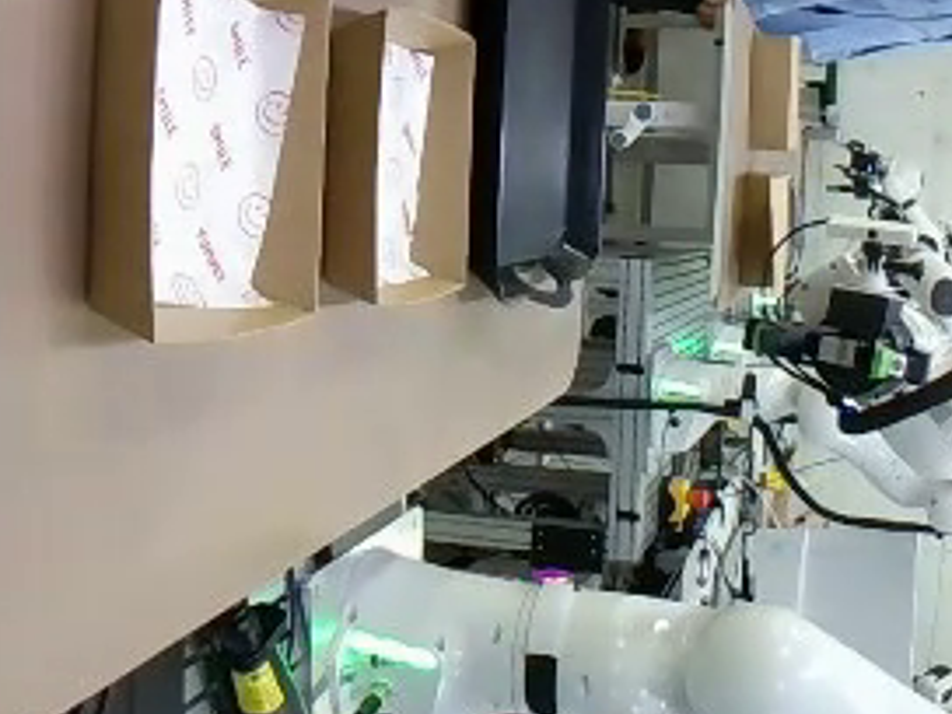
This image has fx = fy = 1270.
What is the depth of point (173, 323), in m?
0.46
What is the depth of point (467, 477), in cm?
280.8
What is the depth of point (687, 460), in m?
2.82
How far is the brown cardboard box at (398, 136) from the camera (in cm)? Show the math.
Actual size ≈ 15.5 cm
Edges: (393, 303), (403, 12)
Size in the image = sqrt((403 - 393)^2 + (303 - 12)^2) = 291 px
Distance = focal length * actual size / size in the image = 1270 * 15.5 / 291 = 67.6 cm
